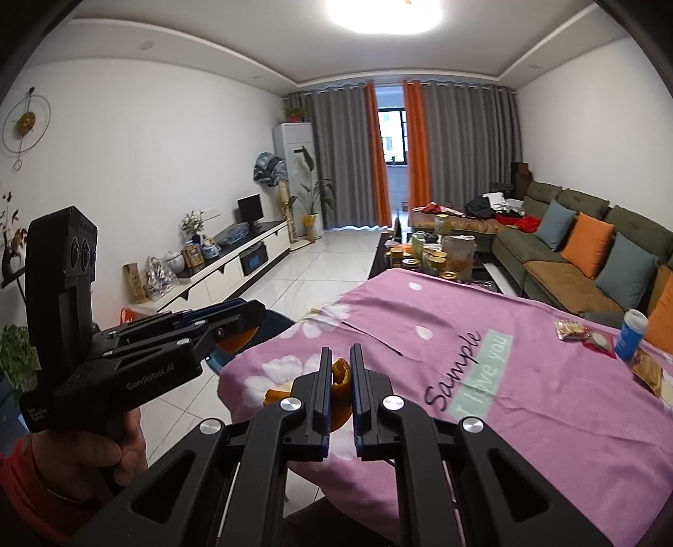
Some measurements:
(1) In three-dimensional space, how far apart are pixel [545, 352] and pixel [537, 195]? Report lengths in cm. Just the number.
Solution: 295.0
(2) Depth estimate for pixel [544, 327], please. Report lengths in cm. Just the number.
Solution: 34.4
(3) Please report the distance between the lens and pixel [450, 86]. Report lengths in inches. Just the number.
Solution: 102.4
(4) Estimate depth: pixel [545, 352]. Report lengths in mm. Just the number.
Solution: 297
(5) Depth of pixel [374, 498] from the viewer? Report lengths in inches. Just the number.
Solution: 6.6
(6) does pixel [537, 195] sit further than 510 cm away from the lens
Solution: no
